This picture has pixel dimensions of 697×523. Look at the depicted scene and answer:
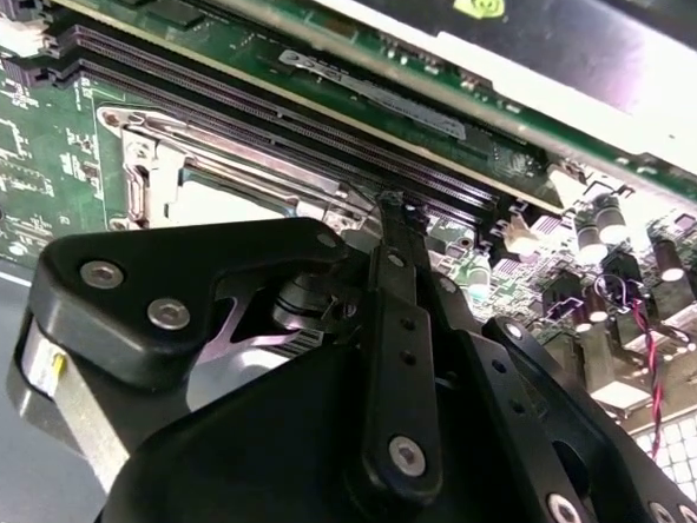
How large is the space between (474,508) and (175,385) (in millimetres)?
49

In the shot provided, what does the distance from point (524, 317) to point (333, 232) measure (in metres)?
0.11

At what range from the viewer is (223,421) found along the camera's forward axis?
0.208ft

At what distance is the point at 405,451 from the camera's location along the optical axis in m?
0.06

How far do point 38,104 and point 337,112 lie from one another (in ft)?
0.39

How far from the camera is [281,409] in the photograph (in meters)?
0.07

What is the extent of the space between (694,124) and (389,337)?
5.4 centimetres

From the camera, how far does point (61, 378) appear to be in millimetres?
74

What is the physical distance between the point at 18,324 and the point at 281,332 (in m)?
0.18

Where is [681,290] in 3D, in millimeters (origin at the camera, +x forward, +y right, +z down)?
(149, 108, 9)

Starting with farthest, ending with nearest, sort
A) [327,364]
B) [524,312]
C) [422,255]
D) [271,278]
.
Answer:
1. [524,312]
2. [422,255]
3. [271,278]
4. [327,364]

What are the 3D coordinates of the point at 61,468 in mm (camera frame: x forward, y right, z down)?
(195, -119, 86)

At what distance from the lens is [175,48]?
0.311 ft

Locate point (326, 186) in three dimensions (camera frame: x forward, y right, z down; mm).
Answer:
(155, -7, -25)

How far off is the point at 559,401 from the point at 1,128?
200mm

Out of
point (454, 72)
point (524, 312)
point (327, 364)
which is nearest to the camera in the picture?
point (454, 72)

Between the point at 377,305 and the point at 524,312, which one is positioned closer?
the point at 377,305

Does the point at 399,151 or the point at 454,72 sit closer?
the point at 454,72

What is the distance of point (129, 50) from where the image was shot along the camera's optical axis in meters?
0.13

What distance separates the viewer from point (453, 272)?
0.18 metres

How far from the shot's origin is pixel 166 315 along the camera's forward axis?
7.2 centimetres

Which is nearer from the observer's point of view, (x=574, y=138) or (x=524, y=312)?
(x=574, y=138)

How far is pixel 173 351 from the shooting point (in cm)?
6.9
